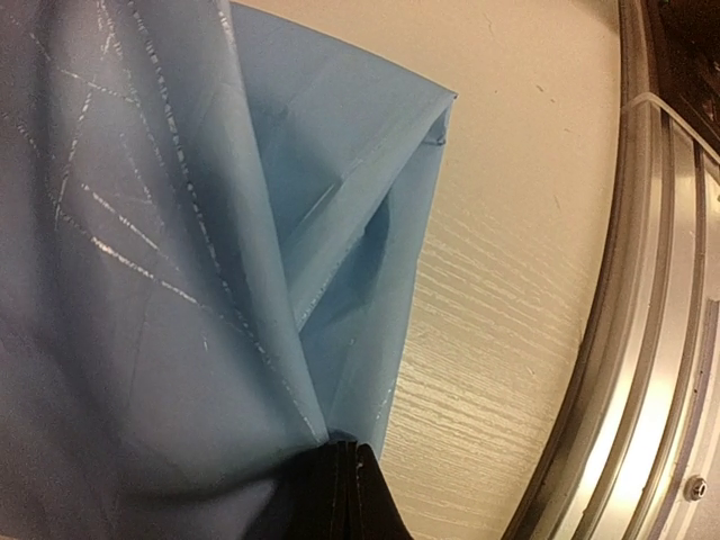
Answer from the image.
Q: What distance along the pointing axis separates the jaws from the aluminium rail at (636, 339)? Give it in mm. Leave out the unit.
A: 26
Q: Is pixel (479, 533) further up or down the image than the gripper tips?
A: down
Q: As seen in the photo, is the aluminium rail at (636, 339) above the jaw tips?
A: yes
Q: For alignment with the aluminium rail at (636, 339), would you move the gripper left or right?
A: right
